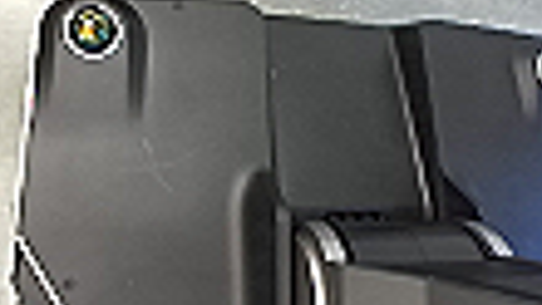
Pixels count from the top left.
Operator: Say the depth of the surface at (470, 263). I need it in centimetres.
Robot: About 35.7 centimetres from the camera.
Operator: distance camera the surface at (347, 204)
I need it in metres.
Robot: It's about 0.483 metres away.
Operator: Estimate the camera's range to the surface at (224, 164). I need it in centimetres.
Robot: Depth: 42.6 centimetres.
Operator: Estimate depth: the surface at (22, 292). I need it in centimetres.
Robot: Close to 38.3 centimetres.
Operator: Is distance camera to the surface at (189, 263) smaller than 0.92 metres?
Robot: Yes.
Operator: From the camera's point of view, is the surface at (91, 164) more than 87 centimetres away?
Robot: No.
